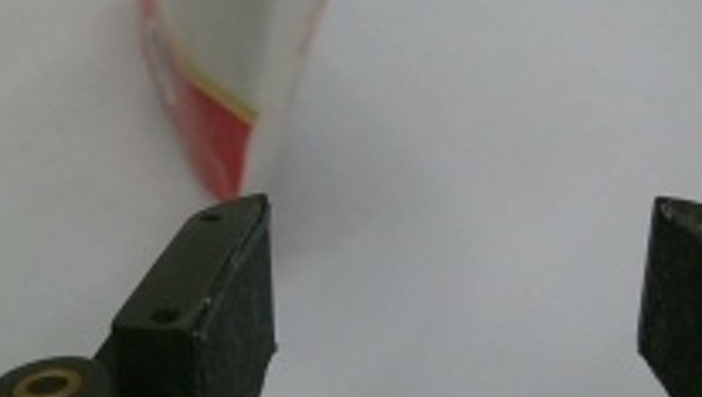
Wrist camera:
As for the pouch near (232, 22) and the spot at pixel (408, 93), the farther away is the spot at pixel (408, 93).
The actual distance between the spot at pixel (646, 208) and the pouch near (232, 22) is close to 170 mm.
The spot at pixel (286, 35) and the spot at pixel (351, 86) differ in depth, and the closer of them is the spot at pixel (286, 35).
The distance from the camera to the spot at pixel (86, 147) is 213 mm.
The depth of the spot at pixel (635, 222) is 246 mm.
